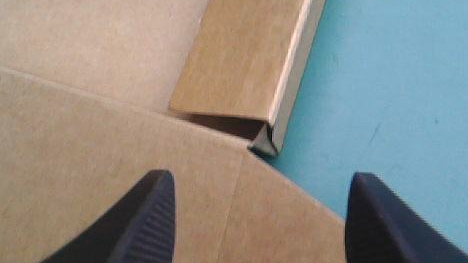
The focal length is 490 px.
Operator: from the fingertips, is the box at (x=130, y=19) under 0.6 metres away
Yes or no?
Robot: yes
